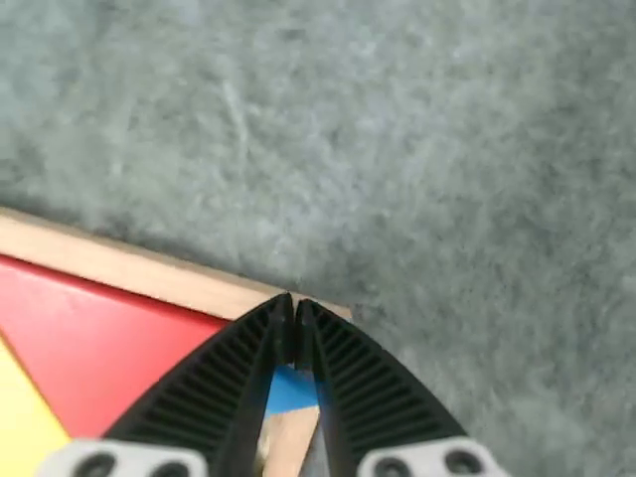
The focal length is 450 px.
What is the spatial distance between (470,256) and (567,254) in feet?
0.097

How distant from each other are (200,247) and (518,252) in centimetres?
9.5

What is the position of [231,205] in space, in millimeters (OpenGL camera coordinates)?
(-24, 8, -130)

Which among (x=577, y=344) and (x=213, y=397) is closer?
(x=213, y=397)

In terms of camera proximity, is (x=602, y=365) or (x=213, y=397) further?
(x=602, y=365)

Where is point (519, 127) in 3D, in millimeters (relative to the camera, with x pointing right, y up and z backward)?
(59, 30, -130)

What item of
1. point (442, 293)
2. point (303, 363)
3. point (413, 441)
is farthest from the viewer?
point (442, 293)

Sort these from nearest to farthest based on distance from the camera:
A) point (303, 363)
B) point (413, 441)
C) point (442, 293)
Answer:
1. point (413, 441)
2. point (303, 363)
3. point (442, 293)

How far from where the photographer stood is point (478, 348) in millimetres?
140

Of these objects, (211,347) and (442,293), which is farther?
(442,293)

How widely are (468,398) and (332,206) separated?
0.075 m

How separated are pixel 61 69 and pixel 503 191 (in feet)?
0.420

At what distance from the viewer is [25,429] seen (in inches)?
5.04

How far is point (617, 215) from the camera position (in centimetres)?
13.6

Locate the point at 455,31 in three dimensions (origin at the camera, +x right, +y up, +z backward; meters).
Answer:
(0.039, 0.055, -0.125)

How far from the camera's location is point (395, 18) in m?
0.123

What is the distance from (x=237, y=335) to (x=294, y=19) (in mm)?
84

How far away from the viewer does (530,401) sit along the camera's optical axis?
0.143 m

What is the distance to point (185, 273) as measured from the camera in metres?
0.123

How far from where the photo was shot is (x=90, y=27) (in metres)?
0.121

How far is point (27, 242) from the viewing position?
121 mm

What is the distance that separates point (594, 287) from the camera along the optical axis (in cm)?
13.9
